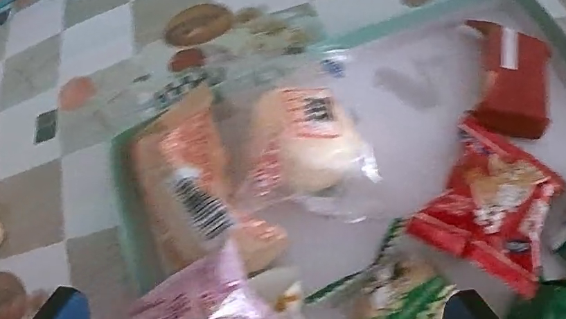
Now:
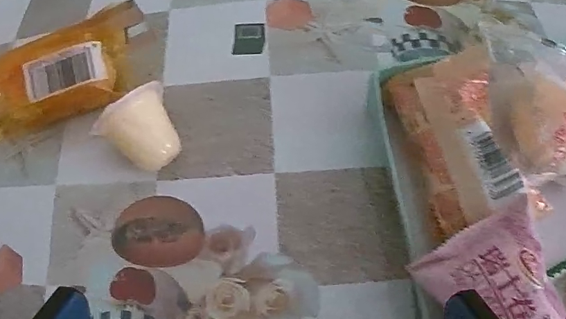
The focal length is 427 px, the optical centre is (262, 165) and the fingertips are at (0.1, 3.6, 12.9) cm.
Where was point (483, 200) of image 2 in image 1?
[195, 242]
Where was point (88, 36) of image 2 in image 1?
out of view
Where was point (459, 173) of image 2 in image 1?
[174, 220]
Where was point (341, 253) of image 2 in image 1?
[119, 300]
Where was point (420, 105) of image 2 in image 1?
[141, 163]
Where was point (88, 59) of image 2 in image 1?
out of view
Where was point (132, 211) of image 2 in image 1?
out of view
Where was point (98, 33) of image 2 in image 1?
out of view
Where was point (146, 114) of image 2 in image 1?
out of view
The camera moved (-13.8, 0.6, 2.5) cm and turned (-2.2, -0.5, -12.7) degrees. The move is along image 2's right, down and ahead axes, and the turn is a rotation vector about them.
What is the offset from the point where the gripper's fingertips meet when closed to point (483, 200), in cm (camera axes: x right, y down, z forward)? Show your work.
Match in image 1: (195, 242)
Lens distortion: too large to triangulate
Estimated depth ≈ 17.7 cm
Right of the camera ≈ 10.2 cm
Down from the camera ≈ 1.6 cm
From the fingertips = (right, down, depth) - fingertips = (10.2, 1.6, 17.7) - (0.1, 3.6, 12.9) = (10.1, -2.0, 4.8) cm
Between the fingers? no
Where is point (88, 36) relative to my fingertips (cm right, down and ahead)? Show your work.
Match in image 1: out of view, so can't triangulate
Estimated depth ≈ 22.8 cm
Right of the camera ≈ -10.2 cm
Down from the camera ≈ -7.6 cm
From the fingertips = (right, down, depth) - fingertips = (-10.2, -7.6, 22.8) - (0.1, 3.6, 12.9) = (-10.3, -11.2, 9.9) cm
Between the fingers? no
